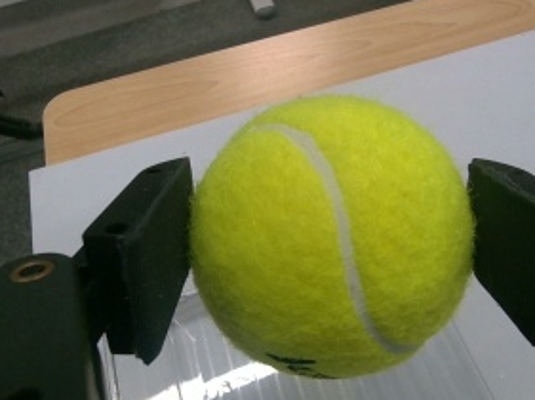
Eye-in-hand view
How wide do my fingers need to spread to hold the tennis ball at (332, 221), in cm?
The tennis ball at (332, 221): about 5.4 centimeters.
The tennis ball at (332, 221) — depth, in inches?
Approximately 2.5 inches.
